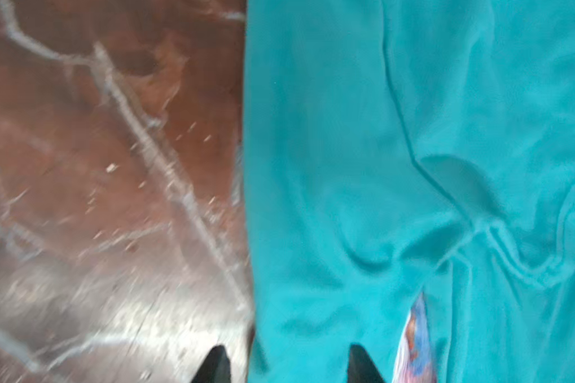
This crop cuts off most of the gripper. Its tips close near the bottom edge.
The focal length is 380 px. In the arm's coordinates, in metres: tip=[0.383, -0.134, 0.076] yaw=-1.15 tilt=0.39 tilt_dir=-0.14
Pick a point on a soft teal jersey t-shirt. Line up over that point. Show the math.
Soft teal jersey t-shirt: at (450, 108)
Spot straight below the gripper: (249, 263)
Gap right in the picture ≈ 0.084 m
Gap up in the picture ≈ 0.058 m
Picture right, in the arm's axes = (cos(yaw), sin(yaw)) = (cos(-1.15), sin(-1.15)) = (0.408, -0.913)
Picture up, in the arm's axes = (-sin(yaw), cos(yaw)) = (0.913, 0.408)
Move = gap right × picture right + gap up × picture up = 0.084 × (0.408, -0.913) + 0.058 × (0.913, 0.408) = (0.087, -0.053) m
Target = tip + move = (0.383, -0.134) + (0.087, -0.053) = (0.470, -0.187) m
Distance to move = √(0.087² + (-0.053)²) = 0.102 m
Already lined up (within 0.02 m)? 0.102 ≥ 0.02, so no
